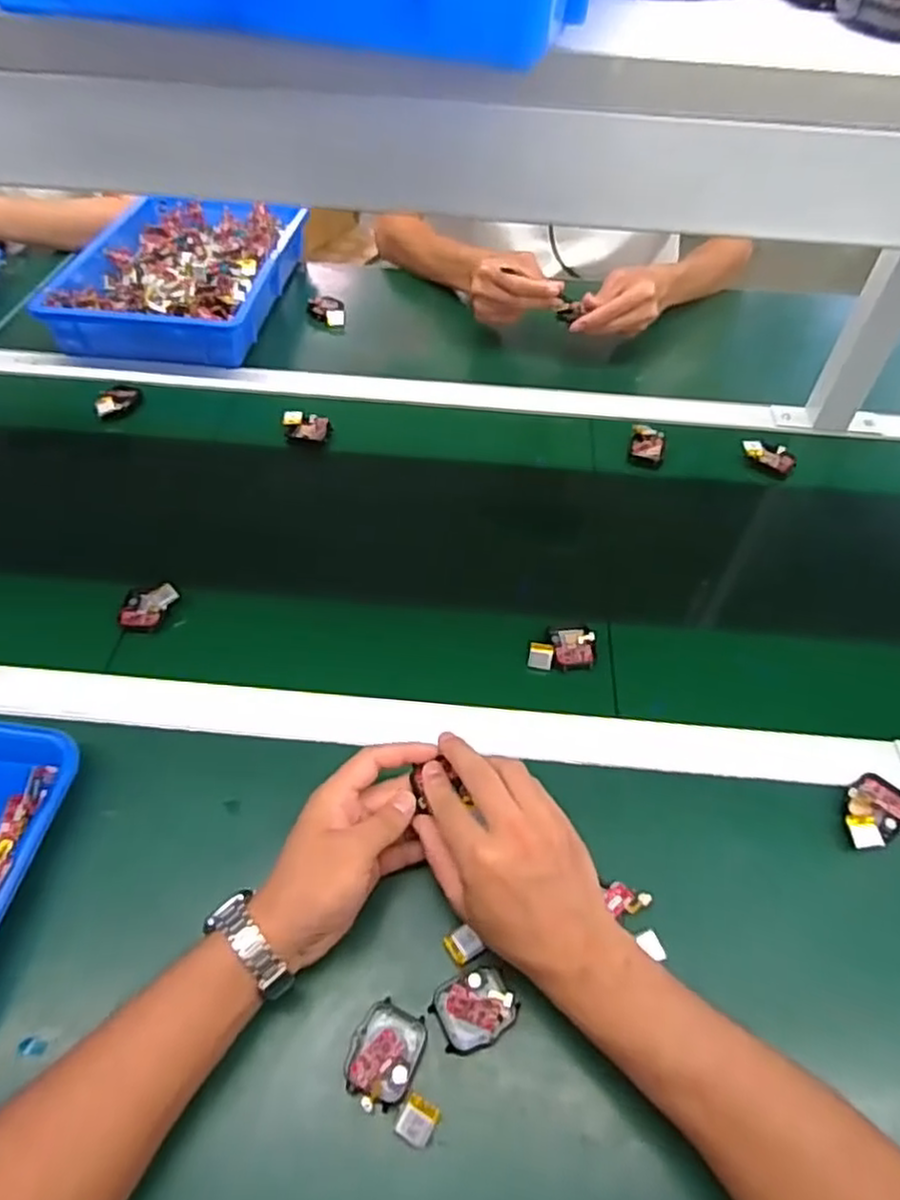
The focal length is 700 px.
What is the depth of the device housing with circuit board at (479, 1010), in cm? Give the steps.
Endpoints: (440, 1027), (513, 991)
Real size: about 4.8 cm
Size in the image = sqrt((513 - 440)^2 + (1027 - 991)^2) = 81 px
Depth = focal length * real size / size in the image = 700 * 4.8 / 81 = 41.5 cm
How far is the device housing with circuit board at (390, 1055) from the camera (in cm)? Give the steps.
Endpoints: (401, 1009), (364, 1109)
Real size: about 6.1 cm
Size in the image = sqrt((401 - 364)^2 + (1109 - 1009)^2) = 107 px
Depth = focal length * real size / size in the image = 700 * 6.1 / 107 = 39.9 cm
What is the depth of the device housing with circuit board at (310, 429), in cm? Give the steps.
Endpoints: (282, 424), (332, 431)
Real size: about 5.5 cm
Size in the image = sqrt((332 - 282)^2 + (431 - 424)^2) = 50 px
Depth = focal length * real size / size in the image = 700 * 5.5 / 50 = 77.0 cm
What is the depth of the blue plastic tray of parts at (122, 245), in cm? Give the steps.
Endpoints: (34, 292), (272, 310)
Real size: about 31.3 cm
Size in the image = sqrt((272 - 34)^2 + (310 - 292)^2) = 239 px
Depth = focal length * real size / size in the image = 700 * 31.3 / 239 = 91.7 cm
